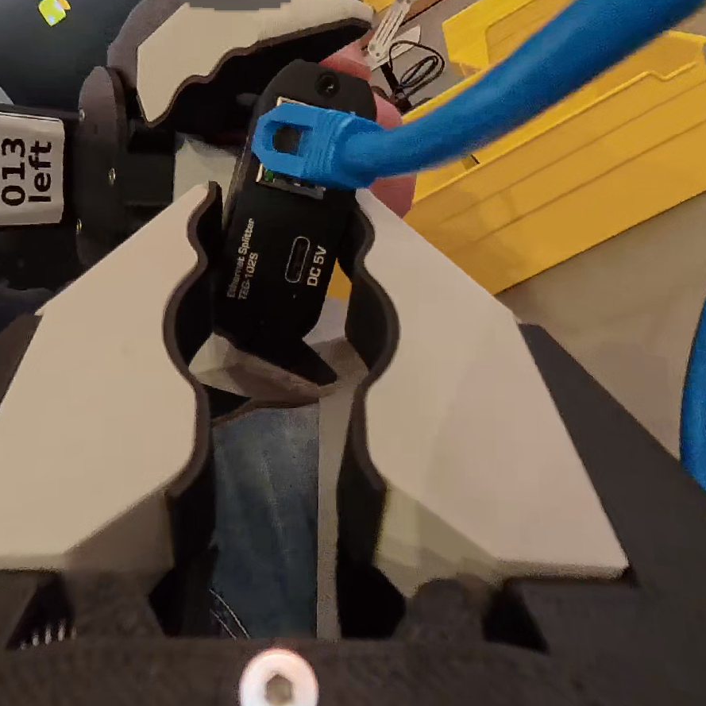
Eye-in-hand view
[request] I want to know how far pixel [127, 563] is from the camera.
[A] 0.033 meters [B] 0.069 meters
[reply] [B]
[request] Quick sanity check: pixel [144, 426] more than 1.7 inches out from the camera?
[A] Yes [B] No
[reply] [A]
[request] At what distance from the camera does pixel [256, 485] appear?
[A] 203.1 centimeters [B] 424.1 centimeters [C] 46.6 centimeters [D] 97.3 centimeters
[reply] [C]
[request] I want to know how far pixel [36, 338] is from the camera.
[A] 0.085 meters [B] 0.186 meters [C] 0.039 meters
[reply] [A]
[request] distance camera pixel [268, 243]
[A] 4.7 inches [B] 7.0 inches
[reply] [A]
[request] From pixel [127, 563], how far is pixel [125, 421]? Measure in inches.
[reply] 0.6 inches
